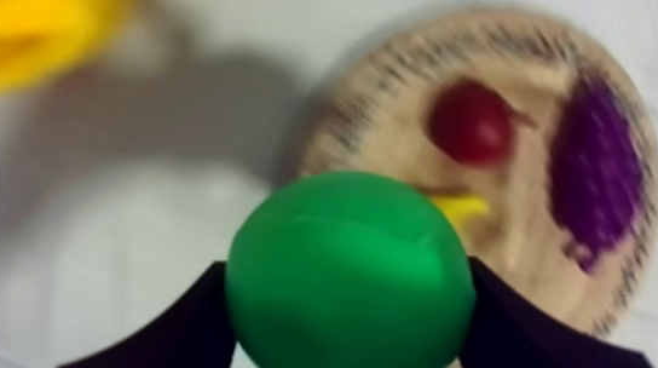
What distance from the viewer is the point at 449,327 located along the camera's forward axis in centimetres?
10.6

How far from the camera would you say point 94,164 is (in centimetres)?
28.8

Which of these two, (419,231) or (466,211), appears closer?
(419,231)

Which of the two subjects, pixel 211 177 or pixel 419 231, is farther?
pixel 211 177

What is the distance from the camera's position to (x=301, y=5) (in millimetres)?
282

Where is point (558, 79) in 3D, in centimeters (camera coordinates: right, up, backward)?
(16.7, 7.6, -30.6)

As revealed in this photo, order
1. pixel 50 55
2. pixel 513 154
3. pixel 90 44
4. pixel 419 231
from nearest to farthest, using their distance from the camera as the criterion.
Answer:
pixel 419 231 < pixel 50 55 < pixel 90 44 < pixel 513 154

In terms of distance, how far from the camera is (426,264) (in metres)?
0.11

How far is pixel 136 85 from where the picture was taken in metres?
0.28

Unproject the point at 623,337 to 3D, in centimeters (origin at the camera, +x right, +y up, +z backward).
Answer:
(29.6, -15.7, -38.6)

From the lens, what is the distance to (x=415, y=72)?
28.9 centimetres

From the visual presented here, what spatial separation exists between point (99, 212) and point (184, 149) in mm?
77

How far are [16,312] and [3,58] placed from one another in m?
0.20

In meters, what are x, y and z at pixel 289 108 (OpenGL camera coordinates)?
(-0.025, 0.048, -0.297)

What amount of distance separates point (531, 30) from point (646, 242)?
0.738 feet

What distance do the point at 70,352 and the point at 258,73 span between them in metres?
0.26

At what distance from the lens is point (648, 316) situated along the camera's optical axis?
15.22 inches

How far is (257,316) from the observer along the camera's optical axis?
0.358ft

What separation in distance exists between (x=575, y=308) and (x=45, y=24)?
463 mm

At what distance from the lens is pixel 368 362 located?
0.10m

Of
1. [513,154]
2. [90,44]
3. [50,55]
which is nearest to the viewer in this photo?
[50,55]

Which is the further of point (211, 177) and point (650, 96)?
point (650, 96)

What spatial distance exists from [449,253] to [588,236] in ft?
0.81
